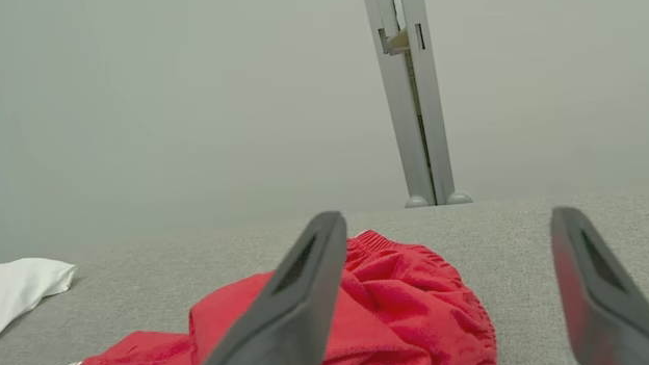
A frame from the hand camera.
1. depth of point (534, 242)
About 371 mm.
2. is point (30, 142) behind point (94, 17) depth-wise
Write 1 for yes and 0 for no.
1
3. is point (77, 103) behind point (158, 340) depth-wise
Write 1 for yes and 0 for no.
1
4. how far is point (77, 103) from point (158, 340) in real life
About 677 mm.
